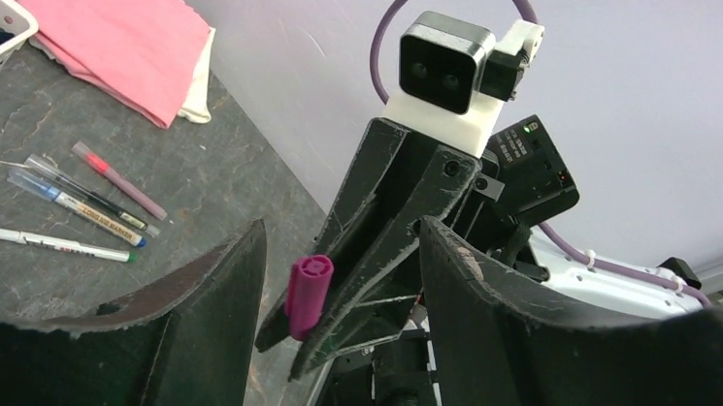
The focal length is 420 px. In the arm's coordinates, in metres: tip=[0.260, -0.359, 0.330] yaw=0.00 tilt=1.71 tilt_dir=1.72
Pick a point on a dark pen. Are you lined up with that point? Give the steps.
Dark pen: at (36, 163)
Where the gripper would land if lowered straight down: (314, 246)
Offset right in the picture ≈ -0.109 m
Offset up in the picture ≈ 0.215 m
Picture right, in the arm's axes = (cos(yaw), sin(yaw)) = (cos(0.00), sin(0.00)) = (1.000, 0.000)
Picture up, in the arm's axes = (-sin(yaw), cos(yaw)) = (0.000, 1.000)
Move = offset right × picture right + offset up × picture up = -0.109 × (1.000, 0.000) + 0.215 × (0.000, 1.000) = (-0.109, 0.215) m
Goal = tip + move = (0.260, -0.359) + (-0.109, 0.215) = (0.151, -0.144) m
Distance to move = √((-0.109)² + 0.215²) = 0.241 m
Lined up (within 0.02 m)? 0.241 ≥ 0.02, so no
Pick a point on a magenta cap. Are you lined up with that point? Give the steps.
Magenta cap: at (311, 274)
Where the gripper would land if lowered straight down: (314, 246)
Offset right in the picture ≈ 0.002 m
Offset up in the picture ≈ -0.010 m
Picture right, in the arm's axes = (cos(yaw), sin(yaw)) = (cos(0.00), sin(0.00)) = (1.000, 0.000)
Picture up, in the arm's axes = (-sin(yaw), cos(yaw)) = (0.000, 1.000)
Move = offset right × picture right + offset up × picture up = 0.002 × (1.000, 0.000) + (-0.010) × (0.000, 1.000) = (0.002, -0.010) m
Goal = tip + move = (0.260, -0.359) + (0.002, -0.010) = (0.262, -0.369) m
Distance to move = √(0.002² + (-0.010)²) = 0.010 m
Lined up (within 0.02 m)? 0.010 < 0.02, so yes
